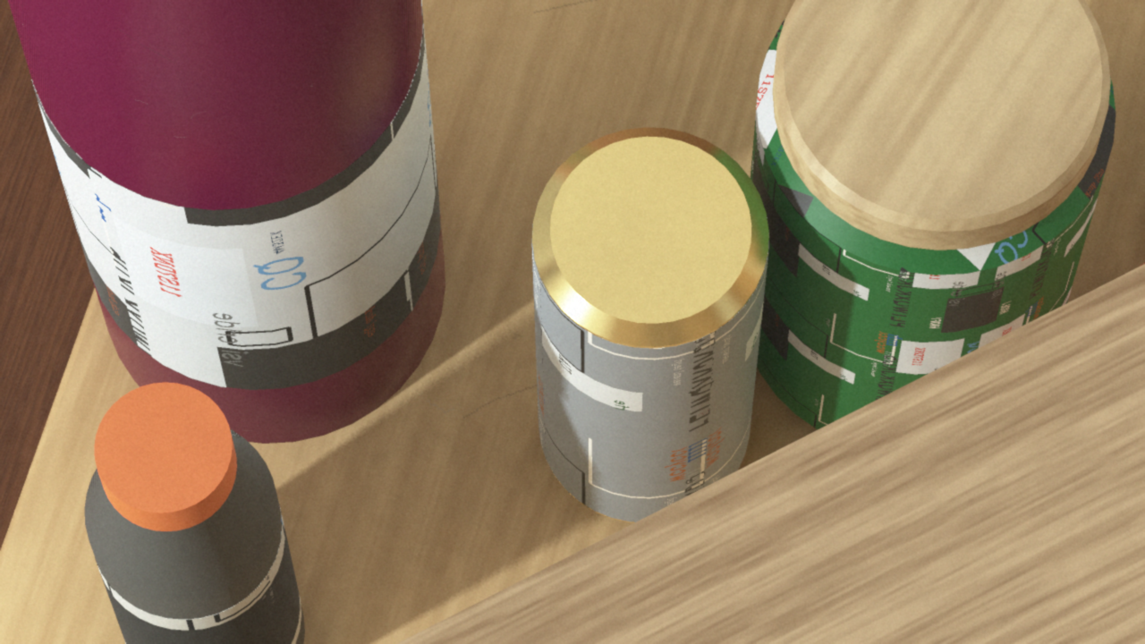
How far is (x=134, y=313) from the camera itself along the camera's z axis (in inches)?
39.85

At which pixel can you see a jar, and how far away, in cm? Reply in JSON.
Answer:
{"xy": [920, 184], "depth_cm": 93.5}

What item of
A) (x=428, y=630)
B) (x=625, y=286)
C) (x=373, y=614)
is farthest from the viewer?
(x=373, y=614)

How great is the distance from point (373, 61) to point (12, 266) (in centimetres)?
102.0

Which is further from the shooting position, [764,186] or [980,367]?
[764,186]

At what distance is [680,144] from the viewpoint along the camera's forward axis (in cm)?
95.4

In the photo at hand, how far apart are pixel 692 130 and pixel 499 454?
10.2cm

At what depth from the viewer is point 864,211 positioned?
935 mm

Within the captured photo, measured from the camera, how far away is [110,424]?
0.924 meters

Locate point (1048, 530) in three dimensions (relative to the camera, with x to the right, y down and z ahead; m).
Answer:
(0.081, 0.035, 0.719)

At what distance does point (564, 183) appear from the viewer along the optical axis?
3.118ft

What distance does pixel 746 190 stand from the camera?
3.119 ft

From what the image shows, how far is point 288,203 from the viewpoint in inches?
36.58

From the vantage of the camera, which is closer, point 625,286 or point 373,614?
point 625,286

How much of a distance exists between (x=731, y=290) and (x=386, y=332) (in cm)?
12.3

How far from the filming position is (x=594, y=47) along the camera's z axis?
1109 millimetres

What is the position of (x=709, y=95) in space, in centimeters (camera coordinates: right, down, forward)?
(3.6, -5.9, 110.4)

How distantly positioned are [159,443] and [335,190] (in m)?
0.068

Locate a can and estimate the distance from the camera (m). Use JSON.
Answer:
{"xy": [647, 318], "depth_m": 0.939}
